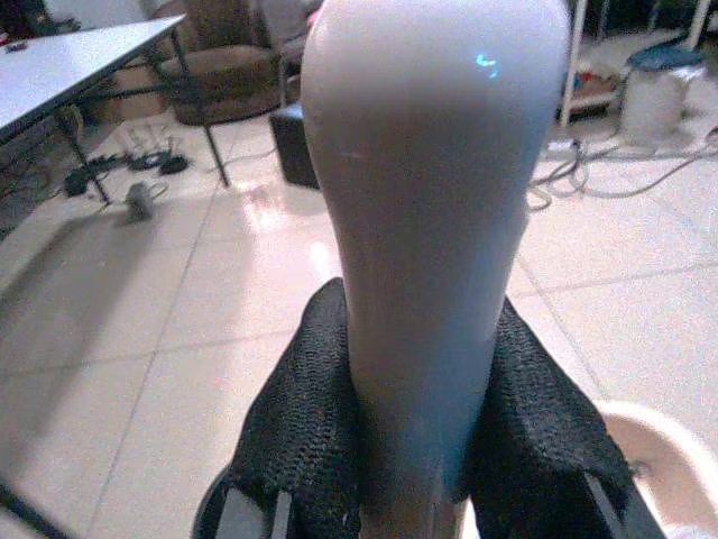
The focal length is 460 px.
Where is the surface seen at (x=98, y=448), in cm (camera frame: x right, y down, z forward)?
(-56.8, 37.9, 97.3)

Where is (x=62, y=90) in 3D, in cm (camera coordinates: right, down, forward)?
(-57.3, -34.4, 86.2)

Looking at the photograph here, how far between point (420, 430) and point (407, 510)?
1.8cm

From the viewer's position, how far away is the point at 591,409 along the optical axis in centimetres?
6.1

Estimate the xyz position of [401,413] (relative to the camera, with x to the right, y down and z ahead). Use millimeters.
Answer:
(5, 18, 59)

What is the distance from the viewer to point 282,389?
0.200ft

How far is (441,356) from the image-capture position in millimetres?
55

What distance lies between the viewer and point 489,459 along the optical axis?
6.3 cm

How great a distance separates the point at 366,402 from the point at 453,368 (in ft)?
0.044

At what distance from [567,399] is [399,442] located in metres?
0.023

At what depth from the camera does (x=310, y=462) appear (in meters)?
0.053

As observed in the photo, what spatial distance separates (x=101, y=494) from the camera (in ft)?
2.943

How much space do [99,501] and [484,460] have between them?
1068 mm

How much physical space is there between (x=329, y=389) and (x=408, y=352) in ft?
0.041

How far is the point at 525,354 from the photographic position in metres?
0.066

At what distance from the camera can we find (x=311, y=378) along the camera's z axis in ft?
0.198

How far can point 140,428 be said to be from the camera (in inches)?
39.20
